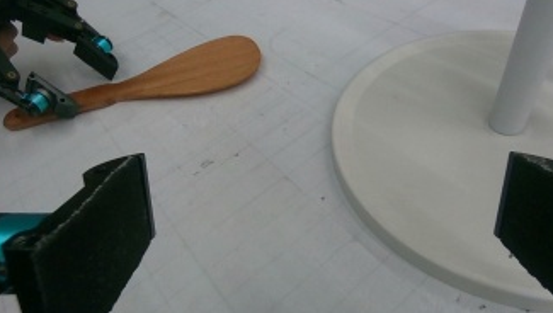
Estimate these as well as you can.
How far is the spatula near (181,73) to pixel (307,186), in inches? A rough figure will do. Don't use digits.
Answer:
Six inches
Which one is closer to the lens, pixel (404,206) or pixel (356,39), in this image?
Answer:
Pixel (404,206)
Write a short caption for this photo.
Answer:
Robot grippers at work on a white table
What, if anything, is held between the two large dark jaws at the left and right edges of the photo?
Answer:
Nothing is held between them; they are open.
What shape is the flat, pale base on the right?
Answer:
Round, like a disc
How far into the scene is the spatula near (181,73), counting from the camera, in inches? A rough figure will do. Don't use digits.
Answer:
Twelve inches
